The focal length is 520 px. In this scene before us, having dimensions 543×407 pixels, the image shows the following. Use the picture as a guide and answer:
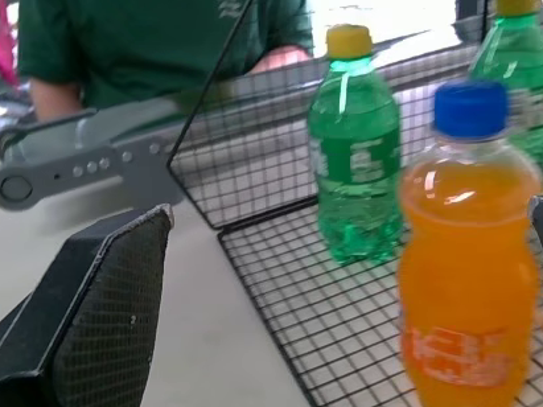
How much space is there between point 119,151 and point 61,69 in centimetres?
56.7

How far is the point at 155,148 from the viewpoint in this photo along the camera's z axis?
1.469 feet

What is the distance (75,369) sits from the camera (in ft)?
0.210

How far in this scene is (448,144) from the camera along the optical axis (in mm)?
198

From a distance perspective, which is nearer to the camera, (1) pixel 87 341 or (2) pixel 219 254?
(1) pixel 87 341

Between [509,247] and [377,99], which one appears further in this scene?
[377,99]

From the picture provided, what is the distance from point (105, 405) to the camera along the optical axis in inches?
2.75

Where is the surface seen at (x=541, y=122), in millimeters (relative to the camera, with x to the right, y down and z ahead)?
(183, -55, 343)

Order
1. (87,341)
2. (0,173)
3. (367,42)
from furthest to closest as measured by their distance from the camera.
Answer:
(0,173)
(367,42)
(87,341)

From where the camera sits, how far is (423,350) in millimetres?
232

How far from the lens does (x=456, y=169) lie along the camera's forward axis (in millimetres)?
198

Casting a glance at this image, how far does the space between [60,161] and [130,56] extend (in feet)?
1.814

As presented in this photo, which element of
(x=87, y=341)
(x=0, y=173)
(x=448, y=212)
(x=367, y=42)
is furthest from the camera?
(x=0, y=173)

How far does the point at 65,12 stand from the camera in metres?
0.887

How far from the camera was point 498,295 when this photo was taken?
0.209m

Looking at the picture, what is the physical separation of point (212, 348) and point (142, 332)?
240 mm

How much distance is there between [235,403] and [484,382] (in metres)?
0.125

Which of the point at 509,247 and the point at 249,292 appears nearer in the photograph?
the point at 509,247

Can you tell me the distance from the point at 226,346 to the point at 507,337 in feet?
0.526

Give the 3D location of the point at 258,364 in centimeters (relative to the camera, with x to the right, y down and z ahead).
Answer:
(-0.7, 9.1, 29.7)

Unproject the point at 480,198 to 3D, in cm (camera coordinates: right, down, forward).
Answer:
(8.0, -0.2, 19.6)

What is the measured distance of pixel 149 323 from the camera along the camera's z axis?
0.087m

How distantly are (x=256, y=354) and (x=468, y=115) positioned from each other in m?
0.184
